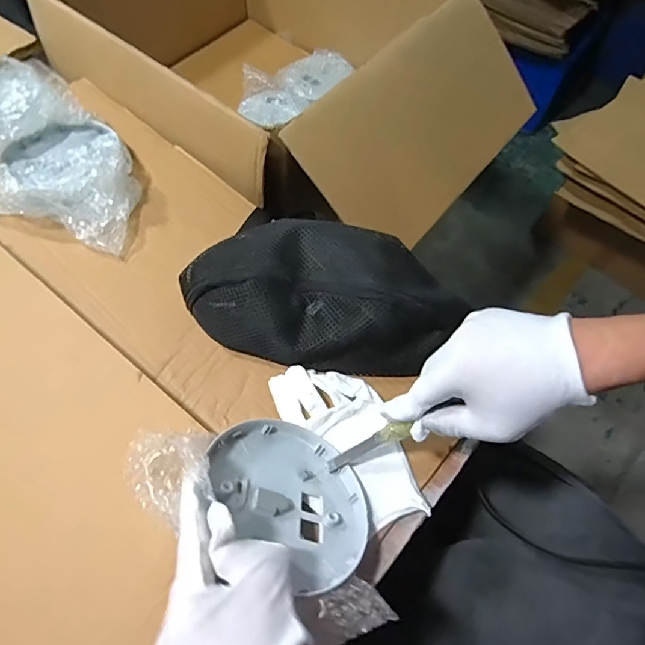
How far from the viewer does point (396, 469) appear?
1.290ft

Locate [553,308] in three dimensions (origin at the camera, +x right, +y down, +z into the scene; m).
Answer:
(0.686, -0.040, 1.362)

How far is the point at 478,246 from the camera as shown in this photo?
135.0cm

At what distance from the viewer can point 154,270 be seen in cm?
49.2

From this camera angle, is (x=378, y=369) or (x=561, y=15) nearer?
(x=378, y=369)

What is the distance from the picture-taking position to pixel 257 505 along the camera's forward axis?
1.119ft

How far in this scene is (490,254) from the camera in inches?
53.42

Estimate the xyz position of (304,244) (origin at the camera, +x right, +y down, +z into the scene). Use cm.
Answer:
(-1.7, -7.4, 43.6)

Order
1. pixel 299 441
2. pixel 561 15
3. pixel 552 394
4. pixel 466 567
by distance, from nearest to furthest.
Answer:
pixel 552 394 → pixel 299 441 → pixel 466 567 → pixel 561 15

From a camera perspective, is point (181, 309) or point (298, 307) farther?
point (181, 309)

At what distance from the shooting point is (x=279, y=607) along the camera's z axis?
263mm

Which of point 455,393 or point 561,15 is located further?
point 561,15

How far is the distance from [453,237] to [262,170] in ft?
3.027

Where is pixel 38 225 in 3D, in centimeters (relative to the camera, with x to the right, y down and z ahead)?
(-31.7, -10.9, 51.1)

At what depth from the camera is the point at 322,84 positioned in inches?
33.32

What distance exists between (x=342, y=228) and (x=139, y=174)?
27.4cm

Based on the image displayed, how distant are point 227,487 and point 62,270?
0.309m

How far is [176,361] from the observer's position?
444 millimetres

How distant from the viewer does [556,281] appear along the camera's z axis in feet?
4.435

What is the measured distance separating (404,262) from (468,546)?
0.305 meters

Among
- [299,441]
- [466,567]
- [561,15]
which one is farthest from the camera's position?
[561,15]

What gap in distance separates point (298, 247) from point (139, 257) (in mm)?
189

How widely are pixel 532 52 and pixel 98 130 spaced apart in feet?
4.147
